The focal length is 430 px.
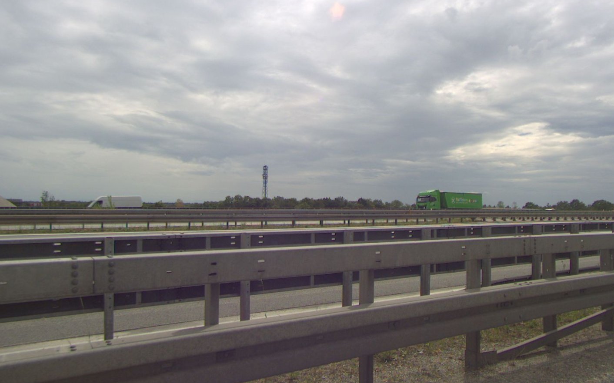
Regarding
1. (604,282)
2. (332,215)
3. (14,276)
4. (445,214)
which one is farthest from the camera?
(445,214)

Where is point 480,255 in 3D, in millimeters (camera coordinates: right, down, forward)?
(1609, 580, 4044)

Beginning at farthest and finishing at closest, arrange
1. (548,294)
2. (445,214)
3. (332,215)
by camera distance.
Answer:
(445,214) → (332,215) → (548,294)

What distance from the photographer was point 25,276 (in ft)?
24.6

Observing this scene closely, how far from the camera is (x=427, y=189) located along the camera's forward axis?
6587 centimetres

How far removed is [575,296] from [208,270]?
6306 millimetres

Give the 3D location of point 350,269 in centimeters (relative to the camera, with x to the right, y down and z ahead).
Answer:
(33, 56, 322)

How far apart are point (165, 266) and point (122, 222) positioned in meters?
13.5

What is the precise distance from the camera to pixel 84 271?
8150 mm

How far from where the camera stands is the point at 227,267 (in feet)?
29.7

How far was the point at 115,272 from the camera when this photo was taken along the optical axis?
26.2ft

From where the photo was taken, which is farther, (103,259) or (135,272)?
(135,272)

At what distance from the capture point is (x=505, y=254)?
13.9 ft

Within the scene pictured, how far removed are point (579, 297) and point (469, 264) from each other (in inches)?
53.4

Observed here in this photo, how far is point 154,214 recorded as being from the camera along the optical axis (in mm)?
19635

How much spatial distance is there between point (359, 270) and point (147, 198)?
45.4 m

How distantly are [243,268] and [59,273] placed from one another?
3498mm

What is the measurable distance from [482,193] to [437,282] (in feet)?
229

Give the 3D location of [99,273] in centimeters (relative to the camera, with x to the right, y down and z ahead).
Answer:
(-395, 151, 798)

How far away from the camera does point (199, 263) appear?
9.42m

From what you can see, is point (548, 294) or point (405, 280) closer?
point (548, 294)

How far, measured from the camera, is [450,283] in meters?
8.01

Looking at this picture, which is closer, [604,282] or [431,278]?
[604,282]
